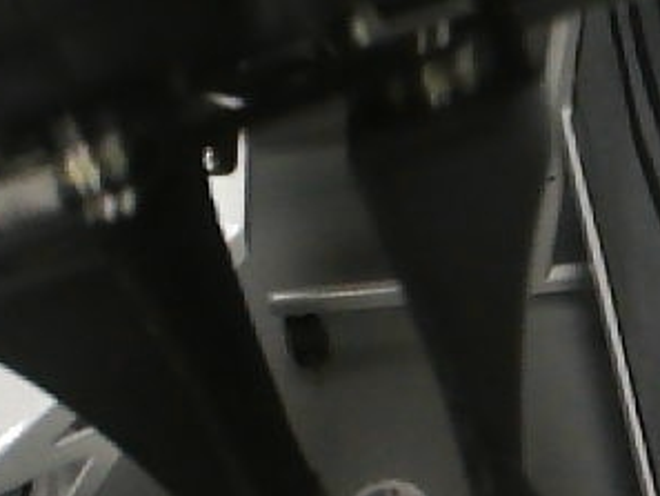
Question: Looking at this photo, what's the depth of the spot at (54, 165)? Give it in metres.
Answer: 0.124 m

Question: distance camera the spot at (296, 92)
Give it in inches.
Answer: 5.6 in

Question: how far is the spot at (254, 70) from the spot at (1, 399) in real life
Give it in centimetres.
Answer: 34.6 cm

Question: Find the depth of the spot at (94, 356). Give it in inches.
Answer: 4.7 in

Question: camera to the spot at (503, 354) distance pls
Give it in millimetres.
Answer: 126 mm

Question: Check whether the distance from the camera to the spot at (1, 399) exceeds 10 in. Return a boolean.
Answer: true

